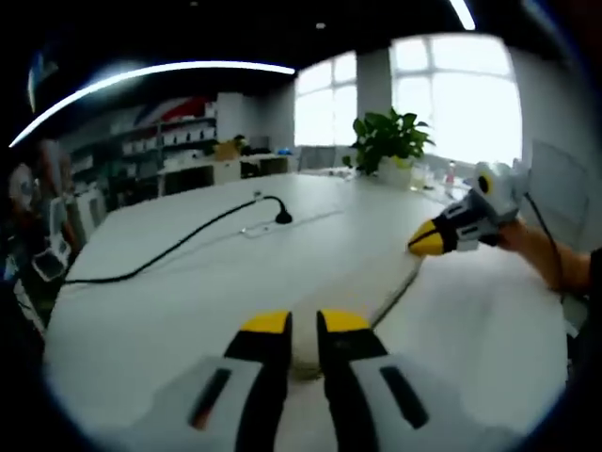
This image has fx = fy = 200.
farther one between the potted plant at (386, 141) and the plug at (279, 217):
the potted plant
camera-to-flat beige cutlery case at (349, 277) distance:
0.20 metres
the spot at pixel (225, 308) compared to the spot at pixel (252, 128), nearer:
the spot at pixel (225, 308)
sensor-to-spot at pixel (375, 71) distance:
2.12 metres
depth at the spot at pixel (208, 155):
2.67 metres
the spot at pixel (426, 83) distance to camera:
1.65 metres
